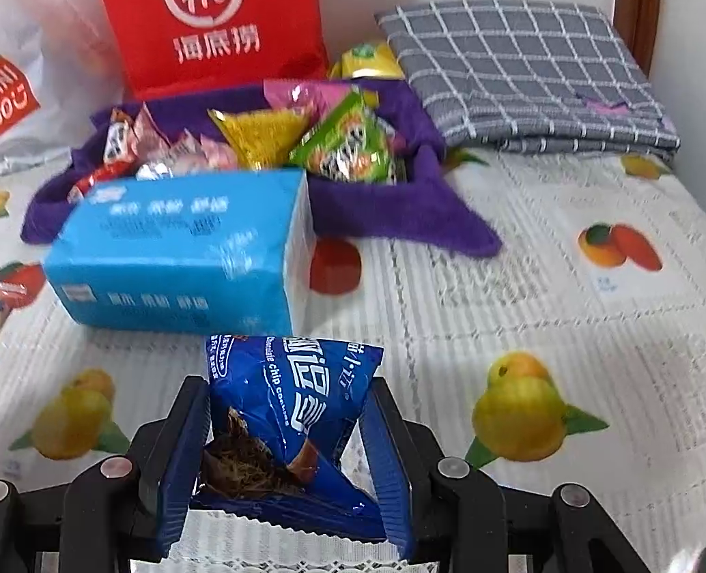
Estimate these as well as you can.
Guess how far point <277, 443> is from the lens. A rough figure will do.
100 millimeters
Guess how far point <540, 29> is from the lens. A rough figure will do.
420 millimeters
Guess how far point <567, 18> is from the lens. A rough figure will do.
420 millimeters
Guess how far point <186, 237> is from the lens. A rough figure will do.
206 millimeters
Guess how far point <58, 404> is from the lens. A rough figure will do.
197 millimeters
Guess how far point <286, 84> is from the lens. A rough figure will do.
346 millimeters
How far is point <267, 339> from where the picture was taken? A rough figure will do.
119 millimeters
